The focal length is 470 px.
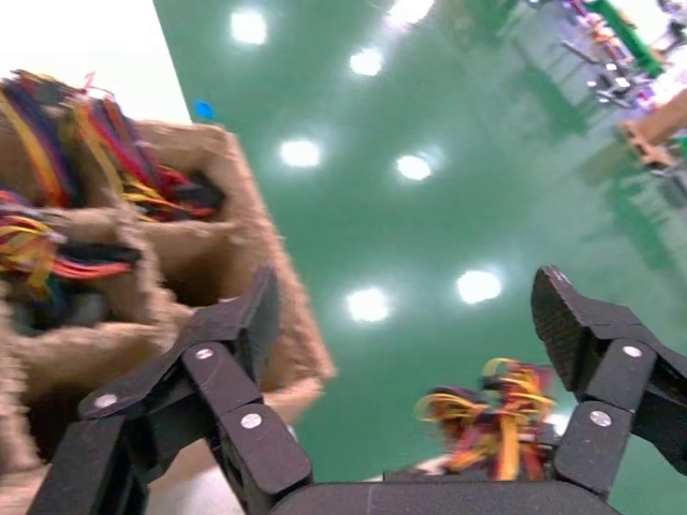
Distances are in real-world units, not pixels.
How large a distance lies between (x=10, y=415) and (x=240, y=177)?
0.24 metres

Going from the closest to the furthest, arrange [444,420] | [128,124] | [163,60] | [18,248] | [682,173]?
[18,248], [128,124], [444,420], [163,60], [682,173]

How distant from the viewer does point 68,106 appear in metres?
0.36

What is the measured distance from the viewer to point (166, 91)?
778 millimetres

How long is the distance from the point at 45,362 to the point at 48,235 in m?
0.08

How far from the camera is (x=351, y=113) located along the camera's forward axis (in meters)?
2.22

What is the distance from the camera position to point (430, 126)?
257.3 cm

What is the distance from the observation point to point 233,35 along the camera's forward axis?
2.01 meters

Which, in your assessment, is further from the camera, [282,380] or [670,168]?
[670,168]

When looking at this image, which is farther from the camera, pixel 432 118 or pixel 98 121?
pixel 432 118

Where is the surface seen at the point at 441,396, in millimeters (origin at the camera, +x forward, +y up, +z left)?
(477, -144, -102)

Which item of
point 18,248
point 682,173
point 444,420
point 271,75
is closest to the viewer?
point 18,248

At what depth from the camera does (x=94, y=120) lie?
35.9 cm

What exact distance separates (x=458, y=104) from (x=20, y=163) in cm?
280.8

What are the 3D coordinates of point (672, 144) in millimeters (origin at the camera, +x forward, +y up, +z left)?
(4401, 1122, -3254)

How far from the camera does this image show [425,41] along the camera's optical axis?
9.784 feet

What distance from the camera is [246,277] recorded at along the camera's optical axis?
42.1cm

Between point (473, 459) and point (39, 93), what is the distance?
0.43 meters

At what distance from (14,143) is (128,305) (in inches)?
5.50

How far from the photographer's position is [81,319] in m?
0.38

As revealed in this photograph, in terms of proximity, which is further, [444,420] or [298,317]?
[444,420]

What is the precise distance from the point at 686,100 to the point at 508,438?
517.6 cm

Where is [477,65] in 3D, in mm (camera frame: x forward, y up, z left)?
(3269, 1359, -950)
